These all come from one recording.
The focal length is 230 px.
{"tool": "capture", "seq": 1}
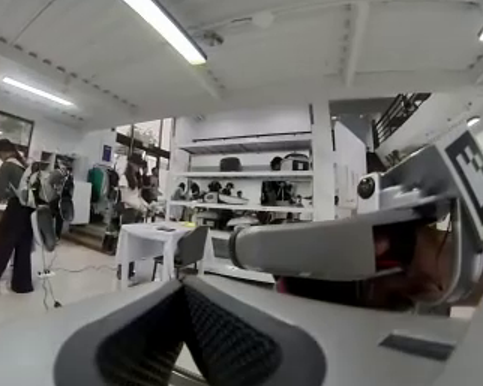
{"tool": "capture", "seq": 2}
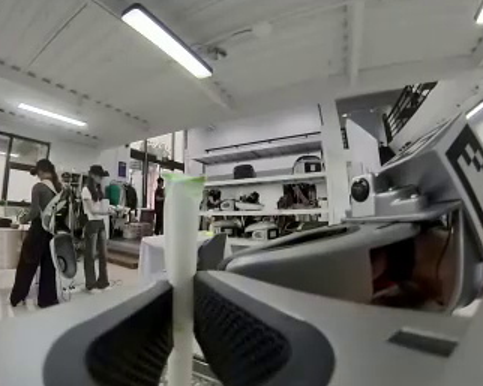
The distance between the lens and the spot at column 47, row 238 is 1.51 metres.
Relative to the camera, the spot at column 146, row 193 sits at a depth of 4.86 metres.
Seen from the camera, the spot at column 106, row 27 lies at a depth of 1.49 metres.
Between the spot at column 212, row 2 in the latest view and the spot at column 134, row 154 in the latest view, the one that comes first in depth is the spot at column 212, row 2 in the latest view.
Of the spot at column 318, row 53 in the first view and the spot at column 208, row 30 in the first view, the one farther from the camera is the spot at column 318, row 53 in the first view.
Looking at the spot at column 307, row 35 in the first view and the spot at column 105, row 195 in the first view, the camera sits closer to the spot at column 307, row 35 in the first view.
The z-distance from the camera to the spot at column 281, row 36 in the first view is 2.10 metres.
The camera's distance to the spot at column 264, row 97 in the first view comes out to 3.26 metres.
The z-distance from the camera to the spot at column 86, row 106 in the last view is 2.71 metres.
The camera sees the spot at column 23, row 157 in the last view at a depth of 2.85 metres.
